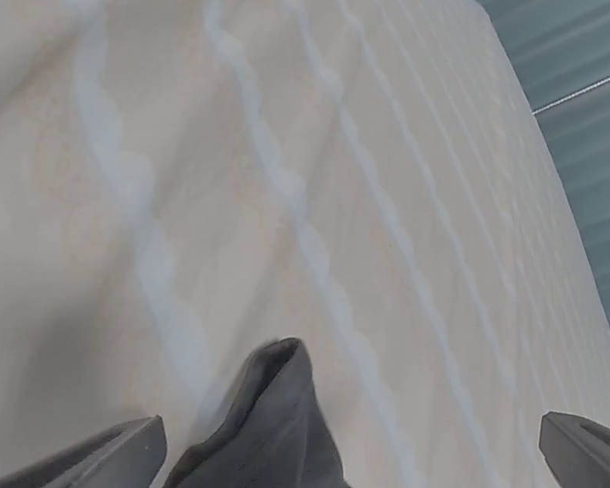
**Which one's further back, the spot at pixel column 75, row 338 or the spot at pixel column 317, row 10? Reply in plain English.**
For the spot at pixel column 75, row 338 versus the spot at pixel column 317, row 10, the deeper object is the spot at pixel column 317, row 10.

**What's the length of the vector from the spot at pixel column 79, row 192 to the spot at pixel column 472, row 110? Reply in plain English.**
The Euclidean distance from the spot at pixel column 79, row 192 to the spot at pixel column 472, row 110 measures 0.463 metres.

**What's the camera depth reading for the spot at pixel column 472, row 110? Reply in plain English.**
The image puts the spot at pixel column 472, row 110 at a depth of 0.455 metres.

**Of the spot at pixel column 79, row 192 and the spot at pixel column 372, row 438, is the latter farther from the camera?**
Yes.

**What depth would a depth sensor at the camera report for the spot at pixel column 83, row 244? Reply in plain English.**
From the look of it, the spot at pixel column 83, row 244 is 0.113 metres from the camera.

**Tell me the distance from the camera to the spot at pixel column 78, row 218. Reply in plain English.**
From where the picture was taken, the spot at pixel column 78, row 218 is about 0.115 metres away.

